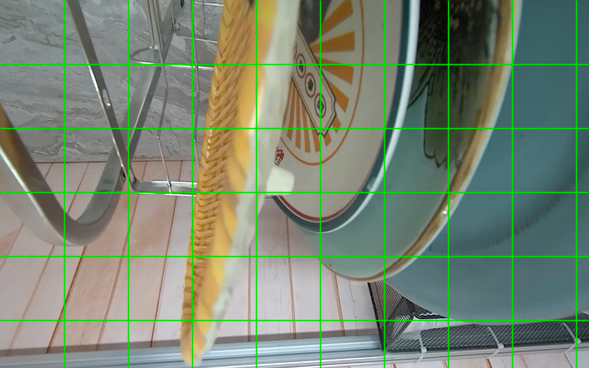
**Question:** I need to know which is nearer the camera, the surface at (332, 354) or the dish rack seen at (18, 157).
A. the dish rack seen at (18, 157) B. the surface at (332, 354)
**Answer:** A. the dish rack seen at (18, 157)

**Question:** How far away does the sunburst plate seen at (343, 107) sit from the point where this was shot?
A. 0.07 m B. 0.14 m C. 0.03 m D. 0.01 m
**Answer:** B. 0.14 m

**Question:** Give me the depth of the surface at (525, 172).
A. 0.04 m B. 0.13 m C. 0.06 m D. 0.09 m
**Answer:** B. 0.13 m

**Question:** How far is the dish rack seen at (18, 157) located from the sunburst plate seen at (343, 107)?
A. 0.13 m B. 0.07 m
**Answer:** A. 0.13 m

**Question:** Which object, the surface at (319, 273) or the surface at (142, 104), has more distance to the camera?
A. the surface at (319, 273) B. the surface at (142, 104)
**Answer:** A. the surface at (319, 273)

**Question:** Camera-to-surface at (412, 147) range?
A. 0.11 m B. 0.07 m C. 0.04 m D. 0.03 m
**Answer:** A. 0.11 m

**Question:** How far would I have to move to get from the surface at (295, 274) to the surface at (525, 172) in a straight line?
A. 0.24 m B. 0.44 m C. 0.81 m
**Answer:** B. 0.44 m

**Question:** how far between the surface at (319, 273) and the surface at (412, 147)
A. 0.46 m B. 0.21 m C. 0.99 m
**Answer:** A. 0.46 m

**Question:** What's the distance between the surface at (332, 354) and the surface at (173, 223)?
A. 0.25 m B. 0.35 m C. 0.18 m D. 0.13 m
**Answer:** B. 0.35 m

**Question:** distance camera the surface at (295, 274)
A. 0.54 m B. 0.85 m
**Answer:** A. 0.54 m

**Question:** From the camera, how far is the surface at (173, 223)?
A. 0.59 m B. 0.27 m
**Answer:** A. 0.59 m

